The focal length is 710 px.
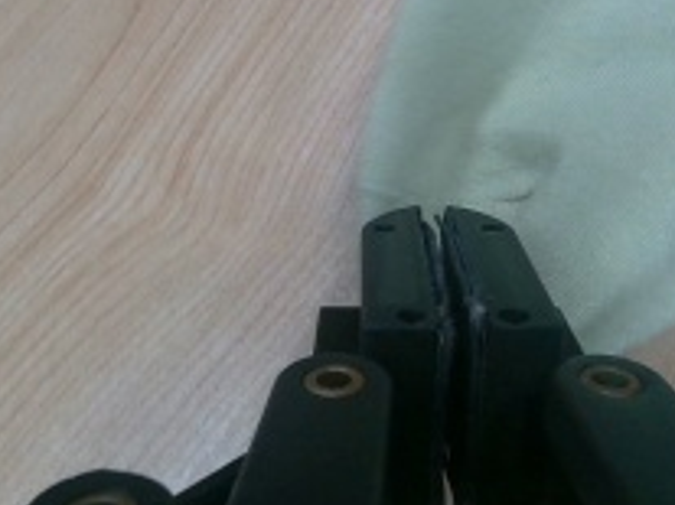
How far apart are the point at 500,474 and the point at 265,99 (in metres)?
0.089

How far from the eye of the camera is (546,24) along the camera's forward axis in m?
0.113

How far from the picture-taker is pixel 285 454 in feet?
0.202

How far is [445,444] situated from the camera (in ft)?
0.265

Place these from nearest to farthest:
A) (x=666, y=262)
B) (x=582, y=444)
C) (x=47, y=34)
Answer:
1. (x=582, y=444)
2. (x=666, y=262)
3. (x=47, y=34)

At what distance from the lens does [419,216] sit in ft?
0.334

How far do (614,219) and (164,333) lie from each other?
7.7 centimetres

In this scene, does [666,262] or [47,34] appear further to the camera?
[47,34]

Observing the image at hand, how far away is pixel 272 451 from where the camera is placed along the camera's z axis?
62mm

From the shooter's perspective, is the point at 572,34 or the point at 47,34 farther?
the point at 47,34

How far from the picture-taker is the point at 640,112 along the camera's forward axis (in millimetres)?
99

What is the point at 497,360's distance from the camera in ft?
0.240

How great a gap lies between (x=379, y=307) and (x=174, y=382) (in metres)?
0.055

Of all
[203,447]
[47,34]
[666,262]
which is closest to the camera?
[666,262]

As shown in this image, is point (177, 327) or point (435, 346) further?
point (177, 327)

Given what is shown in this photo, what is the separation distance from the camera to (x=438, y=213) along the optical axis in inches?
4.14

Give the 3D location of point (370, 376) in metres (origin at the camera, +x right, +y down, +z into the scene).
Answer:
(0.003, 0.013, 0.072)

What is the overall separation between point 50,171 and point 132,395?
53mm

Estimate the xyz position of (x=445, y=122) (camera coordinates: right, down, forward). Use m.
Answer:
(0.017, -0.021, 0.111)

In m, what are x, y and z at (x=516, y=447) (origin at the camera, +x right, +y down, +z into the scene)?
(0.019, 0.021, 0.075)

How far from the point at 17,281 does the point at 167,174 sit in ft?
0.116

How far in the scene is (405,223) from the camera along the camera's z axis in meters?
0.100

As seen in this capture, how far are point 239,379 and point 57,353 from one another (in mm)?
36
